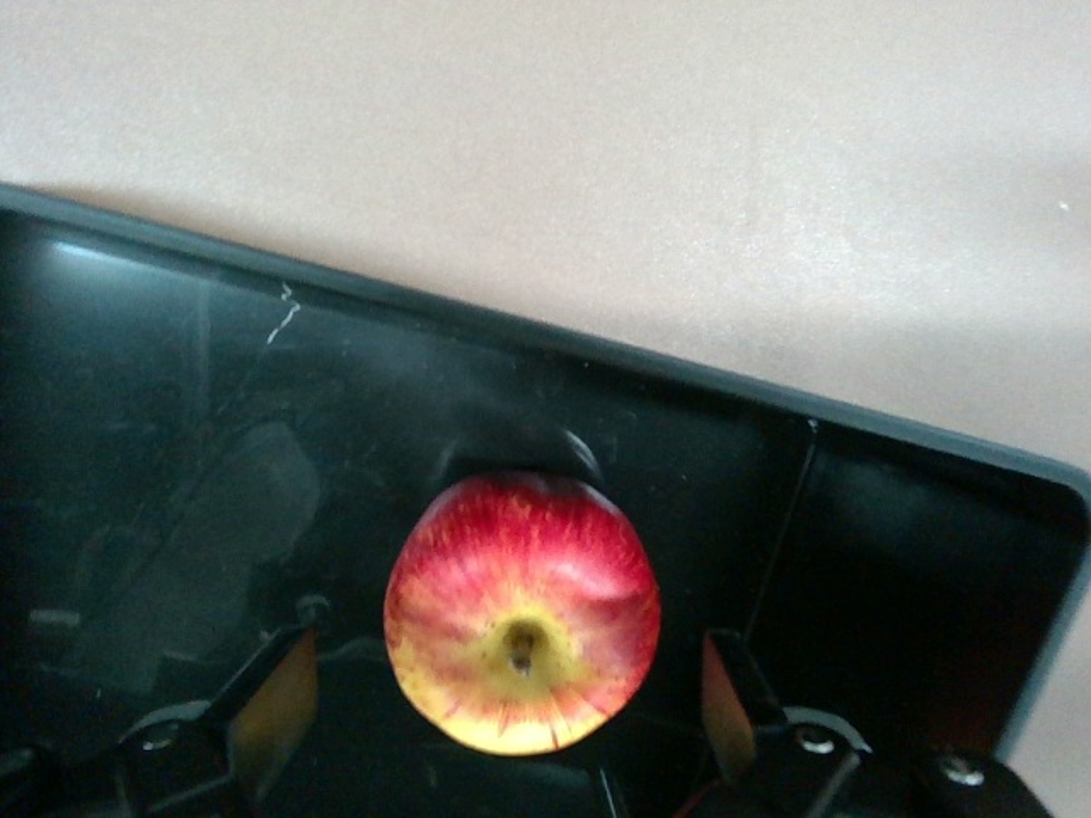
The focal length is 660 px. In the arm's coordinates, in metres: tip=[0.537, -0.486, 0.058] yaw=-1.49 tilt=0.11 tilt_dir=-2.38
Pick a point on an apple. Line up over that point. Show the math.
Apple: pixel (522, 638)
Spot straight below the gripper: (509, 663)
Gap right in the image ~ 0.003 m
Gap up in the image ~ 0.006 m
Image right, in the arm's axes = (cos(yaw), sin(yaw)) = (cos(-1.49), sin(-1.49)) = (0.081, -0.997)
Image up, in the arm's axes = (-sin(yaw), cos(yaw)) = (0.997, 0.081)
Move = gap right * image right + gap up * image up = 0.003 * (0.081, -0.997) + 0.006 * (0.997, 0.081) = (0.006, -0.003) m
Target = tip + move = (0.537, -0.486) + (0.006, -0.003) = (0.543, -0.489) m
Length of the move = sqrt(0.006**2 + (-0.003)**2) = 0.007 m
Already lined up (within 0.02 m)? 0.007 < 0.02, so yes
